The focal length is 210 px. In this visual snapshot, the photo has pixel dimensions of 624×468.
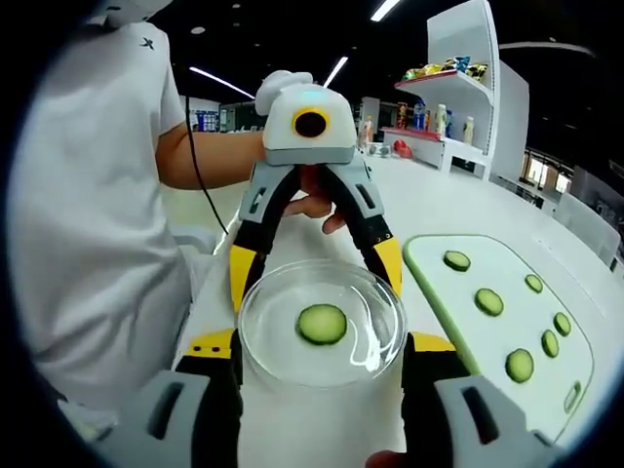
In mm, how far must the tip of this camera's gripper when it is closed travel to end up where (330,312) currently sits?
9

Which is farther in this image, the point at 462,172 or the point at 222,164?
the point at 462,172

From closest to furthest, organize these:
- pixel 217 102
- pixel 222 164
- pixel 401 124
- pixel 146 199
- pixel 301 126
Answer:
pixel 301 126 < pixel 146 199 < pixel 222 164 < pixel 401 124 < pixel 217 102

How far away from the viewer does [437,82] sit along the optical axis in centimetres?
76.9

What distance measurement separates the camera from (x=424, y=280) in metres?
0.169

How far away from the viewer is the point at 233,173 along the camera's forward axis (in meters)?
0.264

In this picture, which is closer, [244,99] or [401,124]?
[401,124]

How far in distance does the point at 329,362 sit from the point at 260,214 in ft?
0.369

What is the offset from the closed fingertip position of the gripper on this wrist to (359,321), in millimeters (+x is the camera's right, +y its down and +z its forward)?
(14, 2, 2)

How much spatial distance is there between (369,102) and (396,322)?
655.6 cm

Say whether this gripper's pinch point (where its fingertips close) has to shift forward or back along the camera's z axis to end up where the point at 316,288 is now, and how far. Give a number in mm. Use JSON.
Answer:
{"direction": "forward", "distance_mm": 23}

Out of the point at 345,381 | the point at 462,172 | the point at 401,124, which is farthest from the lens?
the point at 401,124

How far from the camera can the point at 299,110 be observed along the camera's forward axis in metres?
0.125

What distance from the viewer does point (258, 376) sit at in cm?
9.5

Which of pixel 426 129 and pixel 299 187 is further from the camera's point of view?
pixel 426 129

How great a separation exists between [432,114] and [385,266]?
141.0cm

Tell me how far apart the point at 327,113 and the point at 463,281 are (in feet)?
0.622

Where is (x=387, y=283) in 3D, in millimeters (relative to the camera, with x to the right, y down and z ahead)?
(48, 35, 143)

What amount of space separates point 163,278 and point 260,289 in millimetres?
135

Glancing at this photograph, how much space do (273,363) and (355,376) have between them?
0.159 ft

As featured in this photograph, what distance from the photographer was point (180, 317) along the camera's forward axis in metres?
0.198

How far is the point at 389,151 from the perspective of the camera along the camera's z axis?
3.013 feet

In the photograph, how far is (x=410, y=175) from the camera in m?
0.603

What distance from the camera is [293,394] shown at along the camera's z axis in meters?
0.088

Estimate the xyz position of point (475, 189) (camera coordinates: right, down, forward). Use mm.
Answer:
(539, -163, 572)

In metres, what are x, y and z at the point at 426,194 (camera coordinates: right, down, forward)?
(0.239, -0.094, 0.426)

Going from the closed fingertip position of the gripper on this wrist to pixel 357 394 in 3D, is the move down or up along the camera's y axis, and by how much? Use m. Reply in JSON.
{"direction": "down", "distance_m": 0.033}
